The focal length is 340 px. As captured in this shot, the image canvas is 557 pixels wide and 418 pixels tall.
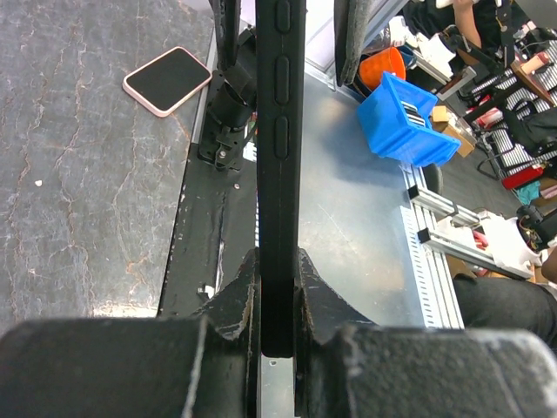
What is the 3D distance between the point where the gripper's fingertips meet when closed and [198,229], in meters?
0.32

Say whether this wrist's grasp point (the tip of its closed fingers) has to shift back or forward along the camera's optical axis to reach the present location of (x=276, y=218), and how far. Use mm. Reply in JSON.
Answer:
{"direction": "back", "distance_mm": 53}

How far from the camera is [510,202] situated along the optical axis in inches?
141.70

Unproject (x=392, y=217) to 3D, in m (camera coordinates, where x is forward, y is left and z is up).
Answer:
(0.710, -0.228, -0.015)

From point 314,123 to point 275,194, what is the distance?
64.1 cm

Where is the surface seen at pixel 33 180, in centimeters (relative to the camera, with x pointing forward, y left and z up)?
(36.2, 26.8, 3.2)

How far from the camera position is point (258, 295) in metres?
0.09

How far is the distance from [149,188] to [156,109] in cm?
12.7

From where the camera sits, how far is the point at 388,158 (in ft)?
2.66

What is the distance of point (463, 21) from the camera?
4.031 ft

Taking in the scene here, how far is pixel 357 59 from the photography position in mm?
115

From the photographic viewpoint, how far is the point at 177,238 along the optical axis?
16.70 inches

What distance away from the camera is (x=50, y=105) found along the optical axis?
16.14 inches

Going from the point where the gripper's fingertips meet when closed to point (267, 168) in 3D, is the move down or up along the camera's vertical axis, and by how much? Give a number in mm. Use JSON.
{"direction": "up", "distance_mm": 30}

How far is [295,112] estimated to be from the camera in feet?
0.28

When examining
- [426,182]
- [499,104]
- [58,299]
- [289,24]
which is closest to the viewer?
[289,24]

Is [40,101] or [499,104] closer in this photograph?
[40,101]

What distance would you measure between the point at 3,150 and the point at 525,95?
4.26 m

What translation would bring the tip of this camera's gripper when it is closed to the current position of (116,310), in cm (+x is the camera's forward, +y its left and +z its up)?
(20.2, 17.2, -8.5)

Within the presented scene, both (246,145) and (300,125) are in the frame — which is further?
(246,145)

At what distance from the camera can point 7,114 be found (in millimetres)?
377

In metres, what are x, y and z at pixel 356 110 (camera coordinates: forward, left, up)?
(0.830, -0.177, 0.244)

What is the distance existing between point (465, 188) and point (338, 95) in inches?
106.16

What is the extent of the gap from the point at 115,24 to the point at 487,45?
1291 mm

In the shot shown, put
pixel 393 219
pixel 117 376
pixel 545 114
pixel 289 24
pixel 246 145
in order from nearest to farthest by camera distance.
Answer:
pixel 117 376, pixel 289 24, pixel 246 145, pixel 393 219, pixel 545 114

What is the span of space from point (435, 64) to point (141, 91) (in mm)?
1178

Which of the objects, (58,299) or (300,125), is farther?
(58,299)
